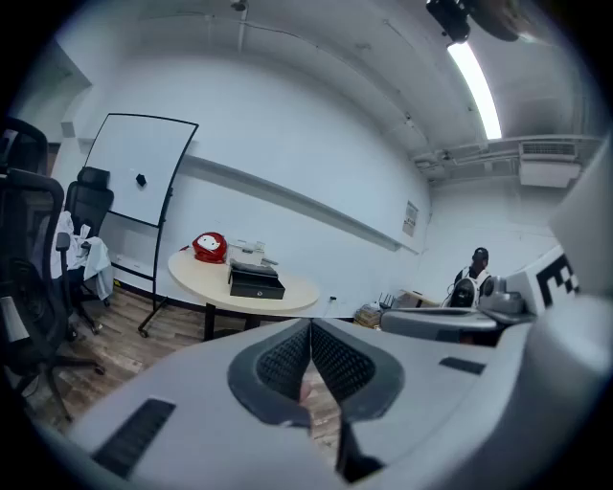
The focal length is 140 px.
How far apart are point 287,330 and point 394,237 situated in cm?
236.0

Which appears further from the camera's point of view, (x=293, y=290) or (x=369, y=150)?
(x=369, y=150)

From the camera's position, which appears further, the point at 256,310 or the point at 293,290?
the point at 293,290

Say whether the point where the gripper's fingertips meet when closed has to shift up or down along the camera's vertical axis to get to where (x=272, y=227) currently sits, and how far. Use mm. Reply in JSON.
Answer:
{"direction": "up", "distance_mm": 232}

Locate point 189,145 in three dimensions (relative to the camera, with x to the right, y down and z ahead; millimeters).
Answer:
(-1038, -867, 899)

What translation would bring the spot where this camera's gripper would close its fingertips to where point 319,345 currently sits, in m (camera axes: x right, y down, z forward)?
(0.000, 0.020, -0.018)

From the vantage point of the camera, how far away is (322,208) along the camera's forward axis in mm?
1625

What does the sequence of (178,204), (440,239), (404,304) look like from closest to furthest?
(178,204)
(440,239)
(404,304)

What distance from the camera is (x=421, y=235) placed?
2.427m

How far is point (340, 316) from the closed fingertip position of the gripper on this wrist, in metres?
2.161

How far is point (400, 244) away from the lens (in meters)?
2.194

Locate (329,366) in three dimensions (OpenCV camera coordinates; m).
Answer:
(0.014, 0.080, 0.078)

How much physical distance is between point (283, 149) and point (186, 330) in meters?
1.898

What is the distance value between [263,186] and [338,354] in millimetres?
1506

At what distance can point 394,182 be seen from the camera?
1.906 meters

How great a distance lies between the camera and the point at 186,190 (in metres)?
1.060

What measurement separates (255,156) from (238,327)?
1.695 m

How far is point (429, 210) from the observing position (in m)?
2.488

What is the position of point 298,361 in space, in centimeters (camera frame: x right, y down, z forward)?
(-0.7, 8.0, 8.3)

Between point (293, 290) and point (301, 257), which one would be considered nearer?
point (293, 290)

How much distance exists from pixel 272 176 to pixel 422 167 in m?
2.802

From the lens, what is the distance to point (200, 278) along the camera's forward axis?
55.0 cm

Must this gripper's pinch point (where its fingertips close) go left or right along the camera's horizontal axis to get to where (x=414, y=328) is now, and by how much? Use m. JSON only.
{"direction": "right", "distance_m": 0.081}

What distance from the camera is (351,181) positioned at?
158.4 centimetres

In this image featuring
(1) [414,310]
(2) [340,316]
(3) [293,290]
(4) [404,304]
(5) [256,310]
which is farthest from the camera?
(4) [404,304]

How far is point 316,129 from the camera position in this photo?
4.377 feet

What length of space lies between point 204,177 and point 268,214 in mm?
726
